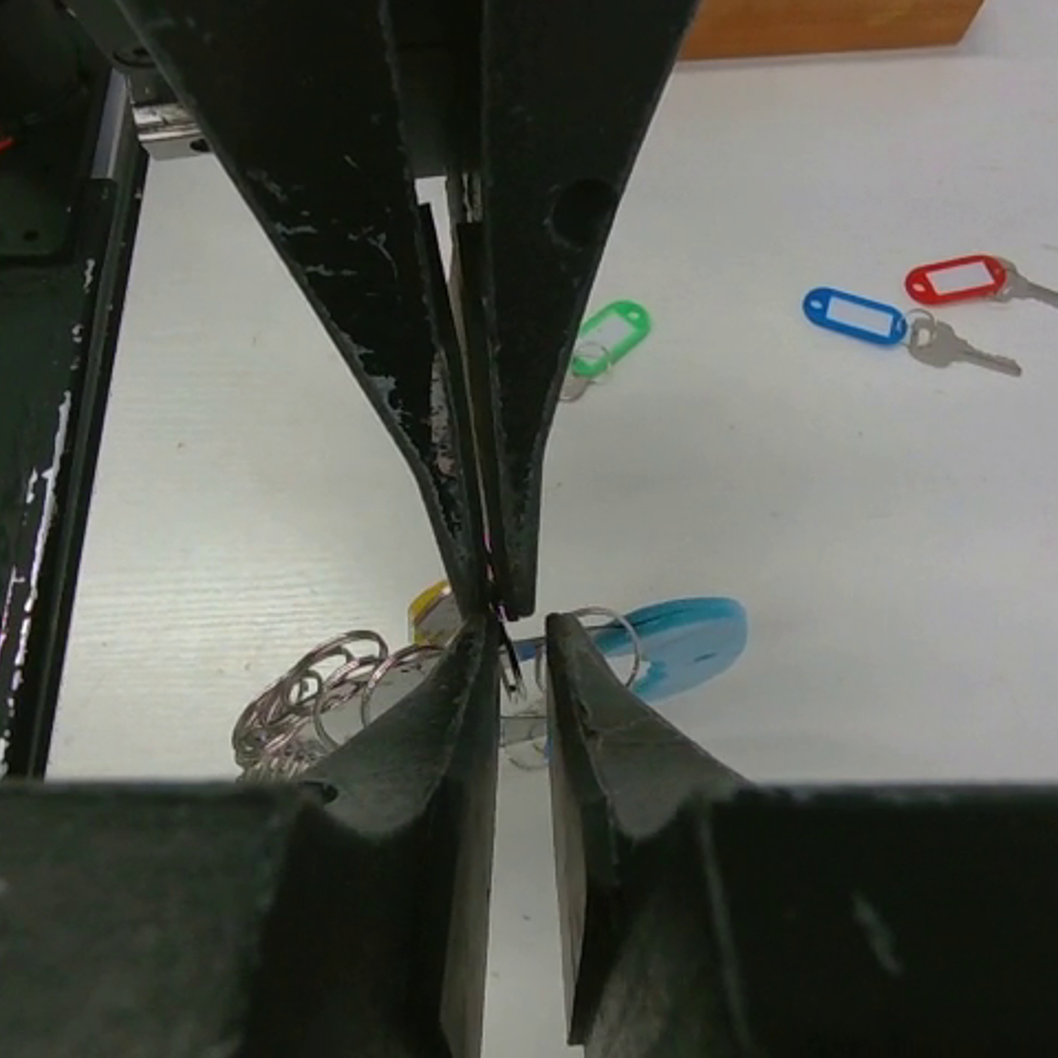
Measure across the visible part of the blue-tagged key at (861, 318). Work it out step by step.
Actual size ≈ 4.8 cm
Edge pixels: (805, 302), (907, 331)
Size in pixels = sqrt((907 - 805)^2 + (331 - 302)^2) = 106 px
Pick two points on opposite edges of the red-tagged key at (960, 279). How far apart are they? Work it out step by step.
Actual size ≈ 5.1 cm
Edge pixels: (906, 290), (1006, 270)
Size in pixels = sqrt((1006 - 906)^2 + (290 - 270)^2) = 102 px
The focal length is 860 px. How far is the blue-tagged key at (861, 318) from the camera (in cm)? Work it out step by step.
Distance = focal length * actual size / size in pixels = 860 * 4.8 / 106 = 38.9 cm
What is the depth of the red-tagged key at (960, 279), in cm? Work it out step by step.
Distance = focal length * actual size / size in pixels = 860 * 5.1 / 102 = 43.0 cm
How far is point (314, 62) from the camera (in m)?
0.07
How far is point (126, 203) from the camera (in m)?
0.40
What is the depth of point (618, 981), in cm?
6.5
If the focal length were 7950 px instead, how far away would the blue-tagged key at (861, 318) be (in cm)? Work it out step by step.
Distance = focal length * actual size / size in pixels = 7950 * 4.8 / 106 = 360.0 cm
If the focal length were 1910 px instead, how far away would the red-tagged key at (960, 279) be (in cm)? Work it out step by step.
Distance = focal length * actual size / size in pixels = 1910 * 5.1 / 102 = 95.5 cm
